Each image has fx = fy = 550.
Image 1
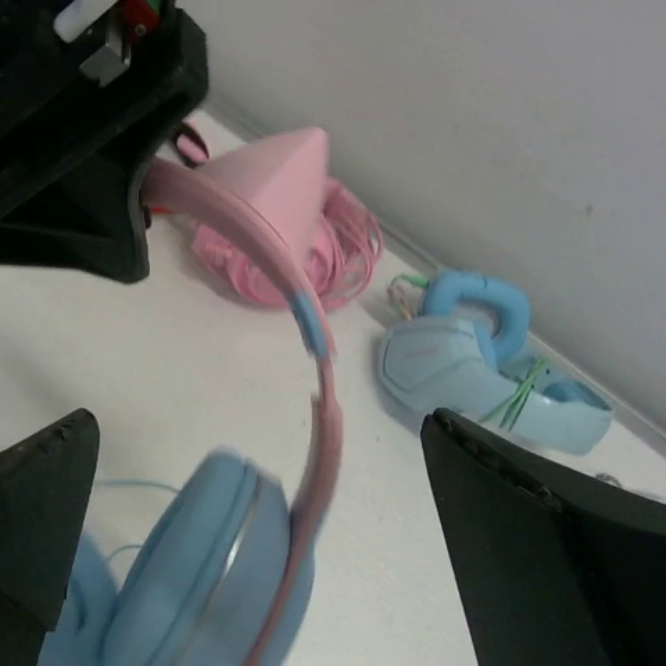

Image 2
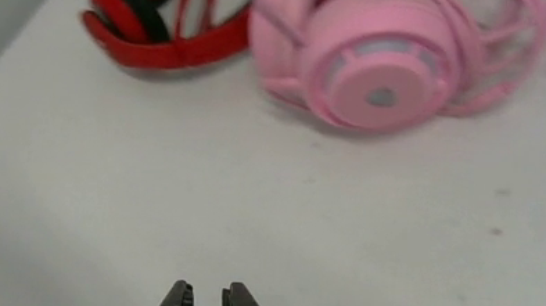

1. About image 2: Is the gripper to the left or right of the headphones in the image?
left
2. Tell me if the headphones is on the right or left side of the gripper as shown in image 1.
left
